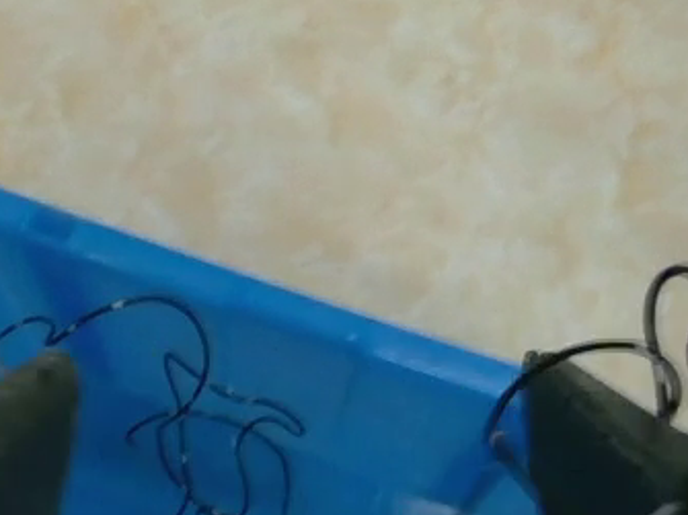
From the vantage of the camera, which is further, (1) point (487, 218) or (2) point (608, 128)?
(2) point (608, 128)

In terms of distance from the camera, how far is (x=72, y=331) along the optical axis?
27.0cm

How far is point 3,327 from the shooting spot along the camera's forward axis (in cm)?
26.2

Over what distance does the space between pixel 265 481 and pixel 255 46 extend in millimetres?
199

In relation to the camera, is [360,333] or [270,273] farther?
[270,273]

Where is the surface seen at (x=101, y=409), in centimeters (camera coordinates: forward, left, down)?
(31.5, 8.8, 5.5)

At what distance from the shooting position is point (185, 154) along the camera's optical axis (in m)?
0.378

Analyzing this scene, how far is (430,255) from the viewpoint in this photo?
369 mm

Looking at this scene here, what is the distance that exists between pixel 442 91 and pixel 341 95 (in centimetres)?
4.6

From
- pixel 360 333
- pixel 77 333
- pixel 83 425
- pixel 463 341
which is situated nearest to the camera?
pixel 360 333

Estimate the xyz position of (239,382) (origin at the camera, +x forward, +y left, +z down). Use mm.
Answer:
(272, 33, 38)

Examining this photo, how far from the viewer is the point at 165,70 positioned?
1.299 ft

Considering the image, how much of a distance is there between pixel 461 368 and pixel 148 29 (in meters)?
0.252

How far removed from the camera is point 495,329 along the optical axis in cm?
35.7

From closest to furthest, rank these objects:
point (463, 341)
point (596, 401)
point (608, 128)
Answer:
point (596, 401) < point (463, 341) < point (608, 128)

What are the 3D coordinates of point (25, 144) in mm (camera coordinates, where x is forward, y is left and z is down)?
(373, 137, -48)

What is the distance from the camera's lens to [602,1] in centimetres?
43.8

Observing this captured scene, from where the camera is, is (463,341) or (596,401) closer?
(596,401)

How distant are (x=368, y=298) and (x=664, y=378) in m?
0.120

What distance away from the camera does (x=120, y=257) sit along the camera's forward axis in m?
0.232

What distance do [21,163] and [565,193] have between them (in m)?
0.233

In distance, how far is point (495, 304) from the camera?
0.361m

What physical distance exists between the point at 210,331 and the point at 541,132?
0.699 ft
